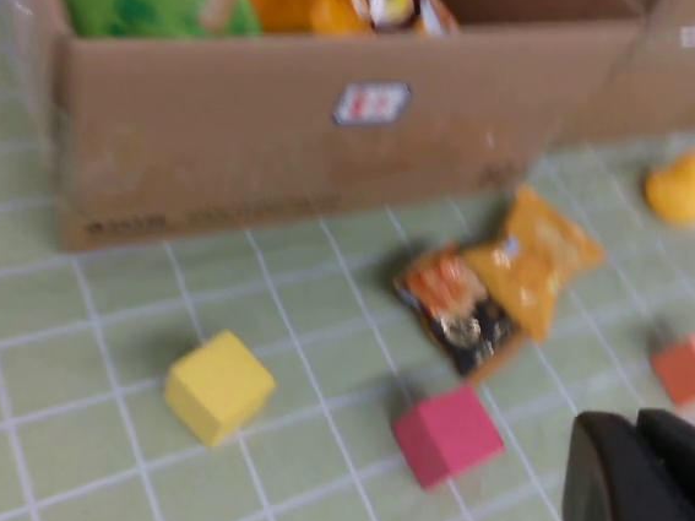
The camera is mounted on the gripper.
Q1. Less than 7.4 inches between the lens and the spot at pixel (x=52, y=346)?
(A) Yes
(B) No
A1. (B) No

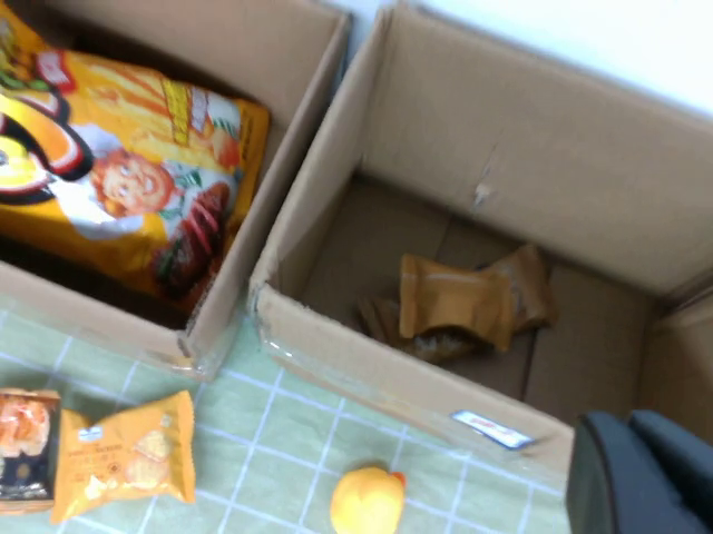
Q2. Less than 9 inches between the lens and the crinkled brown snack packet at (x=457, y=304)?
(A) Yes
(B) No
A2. (B) No

